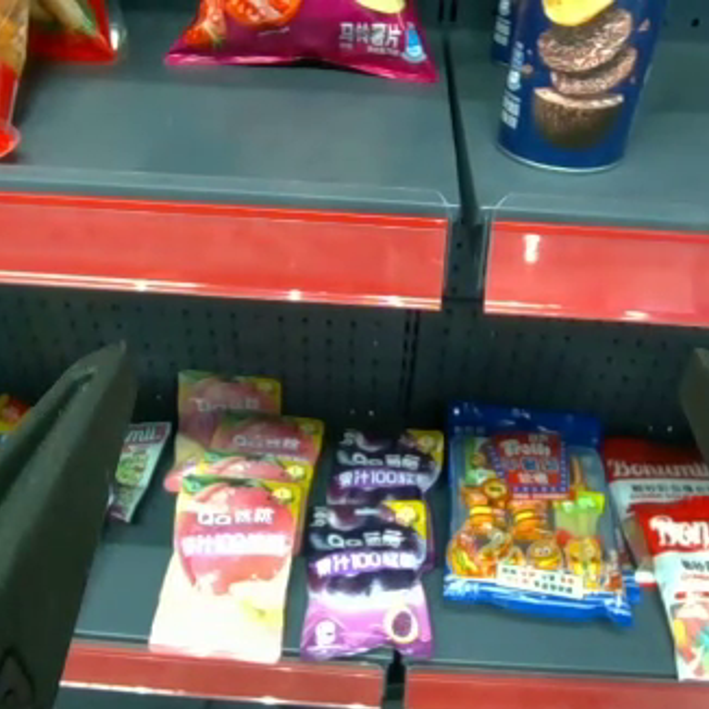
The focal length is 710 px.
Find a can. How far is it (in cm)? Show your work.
Location: (581, 40)
Edge pixels: (507, 69), (640, 90)
Span in pixels = sqrt((640 - 507)^2 + (90 - 69)^2) = 135 px
Real span ≈ 6.2 cm
Depth = focal length * real span / span in pixels = 710 * 6.2 / 135 = 32.6 cm
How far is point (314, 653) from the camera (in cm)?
58.5
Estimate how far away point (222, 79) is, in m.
0.43
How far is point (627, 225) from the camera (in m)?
0.30
